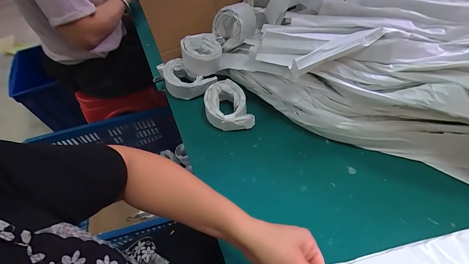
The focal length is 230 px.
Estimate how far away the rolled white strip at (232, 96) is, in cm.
50.4
